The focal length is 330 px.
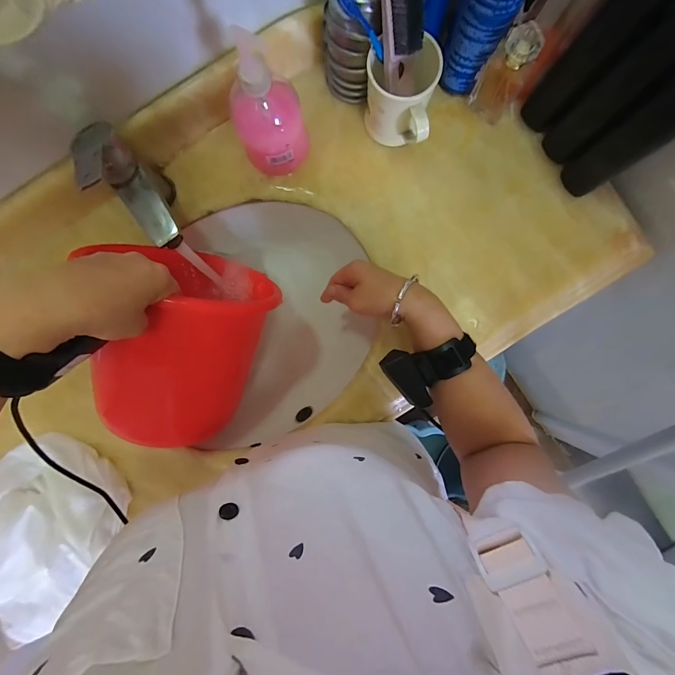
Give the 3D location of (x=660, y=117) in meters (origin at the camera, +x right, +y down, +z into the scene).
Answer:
(0.317, -0.216, 0.325)

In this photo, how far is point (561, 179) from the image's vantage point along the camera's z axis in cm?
44.6

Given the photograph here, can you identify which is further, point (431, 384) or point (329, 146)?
point (329, 146)

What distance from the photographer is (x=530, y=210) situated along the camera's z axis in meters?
0.452

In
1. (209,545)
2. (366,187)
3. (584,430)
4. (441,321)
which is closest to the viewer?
(209,545)

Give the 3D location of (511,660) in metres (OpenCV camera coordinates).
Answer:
(0.075, 0.138, 0.142)

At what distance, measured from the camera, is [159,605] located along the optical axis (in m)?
0.175

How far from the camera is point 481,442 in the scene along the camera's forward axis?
354mm

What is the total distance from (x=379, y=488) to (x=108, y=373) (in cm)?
32.3

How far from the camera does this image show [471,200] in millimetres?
446

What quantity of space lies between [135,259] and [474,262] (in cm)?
40.1

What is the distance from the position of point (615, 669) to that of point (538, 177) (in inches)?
19.66

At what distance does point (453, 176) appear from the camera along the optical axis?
44.3 centimetres

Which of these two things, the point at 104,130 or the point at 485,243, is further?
the point at 485,243

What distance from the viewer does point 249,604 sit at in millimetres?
169

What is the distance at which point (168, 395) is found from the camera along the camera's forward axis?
401 millimetres

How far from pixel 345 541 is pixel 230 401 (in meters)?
0.301

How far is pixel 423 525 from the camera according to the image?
19.6 cm

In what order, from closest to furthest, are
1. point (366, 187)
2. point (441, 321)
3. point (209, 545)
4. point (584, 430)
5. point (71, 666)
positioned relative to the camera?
point (71, 666)
point (209, 545)
point (441, 321)
point (366, 187)
point (584, 430)

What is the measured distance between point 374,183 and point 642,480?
141.7 cm

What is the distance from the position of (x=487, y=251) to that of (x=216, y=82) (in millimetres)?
403

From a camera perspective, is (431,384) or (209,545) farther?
(431,384)

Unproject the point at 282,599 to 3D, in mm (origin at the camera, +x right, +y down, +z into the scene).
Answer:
(-28, 133, 168)
